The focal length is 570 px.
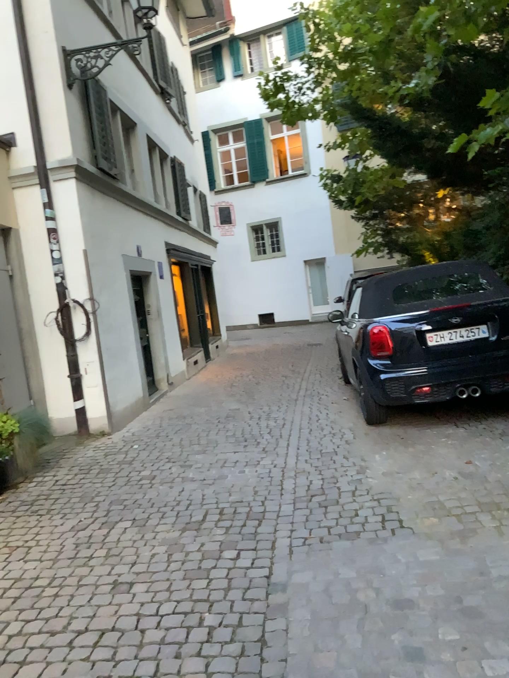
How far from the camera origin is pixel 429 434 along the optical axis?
466cm

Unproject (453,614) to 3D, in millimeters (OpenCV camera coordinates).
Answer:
(789, 1118, 2238)

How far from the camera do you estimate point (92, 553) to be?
3.20 metres

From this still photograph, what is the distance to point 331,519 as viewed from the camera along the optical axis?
332 cm

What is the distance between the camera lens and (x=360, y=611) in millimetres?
2342

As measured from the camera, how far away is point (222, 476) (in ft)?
14.2

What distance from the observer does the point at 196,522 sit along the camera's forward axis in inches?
138

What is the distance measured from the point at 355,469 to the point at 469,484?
2.81 ft

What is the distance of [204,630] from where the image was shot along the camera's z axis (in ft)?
7.79

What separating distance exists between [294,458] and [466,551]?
1990 mm

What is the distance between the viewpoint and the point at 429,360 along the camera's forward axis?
4.95 m

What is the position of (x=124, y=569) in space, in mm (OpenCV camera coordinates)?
(-674, 1247, 2971)

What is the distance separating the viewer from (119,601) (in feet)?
8.73

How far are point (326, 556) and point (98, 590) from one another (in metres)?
1.14

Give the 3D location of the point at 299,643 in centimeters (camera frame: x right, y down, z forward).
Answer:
(18, 121, 220)
